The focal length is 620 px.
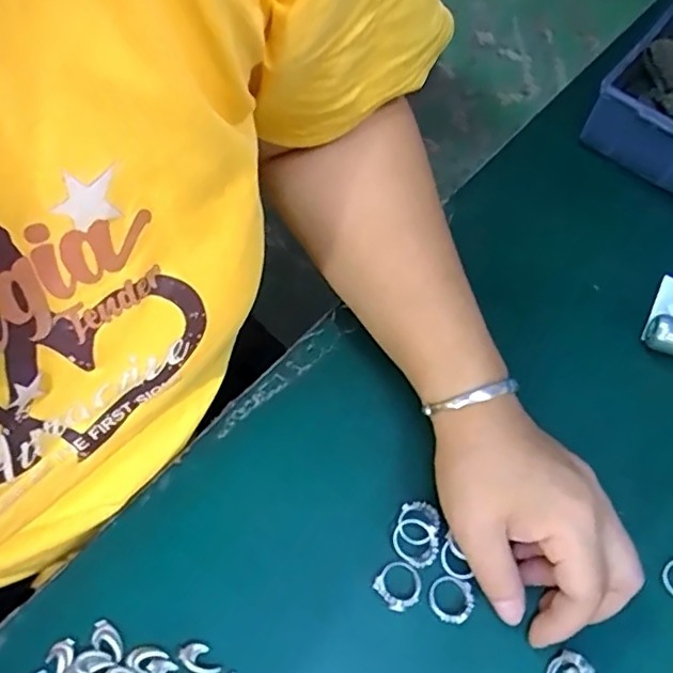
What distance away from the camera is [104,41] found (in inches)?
6.52

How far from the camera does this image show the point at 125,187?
0.659 feet

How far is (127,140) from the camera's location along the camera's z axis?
0.626ft

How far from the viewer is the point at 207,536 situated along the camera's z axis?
324mm

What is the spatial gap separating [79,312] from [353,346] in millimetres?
190

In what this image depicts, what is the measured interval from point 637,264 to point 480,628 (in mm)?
334

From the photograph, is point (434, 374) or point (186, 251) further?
point (434, 374)

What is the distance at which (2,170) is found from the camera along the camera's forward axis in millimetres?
174

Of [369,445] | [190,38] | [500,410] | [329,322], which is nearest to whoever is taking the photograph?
[190,38]

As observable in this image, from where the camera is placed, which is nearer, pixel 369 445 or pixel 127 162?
pixel 127 162

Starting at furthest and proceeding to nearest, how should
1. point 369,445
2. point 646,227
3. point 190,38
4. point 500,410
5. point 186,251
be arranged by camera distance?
point 646,227, point 369,445, point 500,410, point 186,251, point 190,38

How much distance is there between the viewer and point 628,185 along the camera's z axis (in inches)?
18.58

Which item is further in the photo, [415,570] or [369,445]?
[369,445]

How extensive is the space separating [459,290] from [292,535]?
158 millimetres

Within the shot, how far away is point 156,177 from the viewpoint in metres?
0.206

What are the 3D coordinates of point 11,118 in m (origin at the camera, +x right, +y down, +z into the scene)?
(-0.089, -0.060, 0.168)

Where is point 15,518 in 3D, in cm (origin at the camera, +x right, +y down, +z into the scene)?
(-13.0, 7.4, 24.9)

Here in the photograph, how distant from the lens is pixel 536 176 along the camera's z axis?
0.550 m

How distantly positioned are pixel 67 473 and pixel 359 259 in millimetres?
175

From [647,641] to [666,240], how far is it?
296 millimetres

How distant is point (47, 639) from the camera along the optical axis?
0.981 ft

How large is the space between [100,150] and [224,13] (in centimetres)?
5.6

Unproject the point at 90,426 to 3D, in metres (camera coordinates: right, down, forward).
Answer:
(-0.100, 0.037, 0.252)
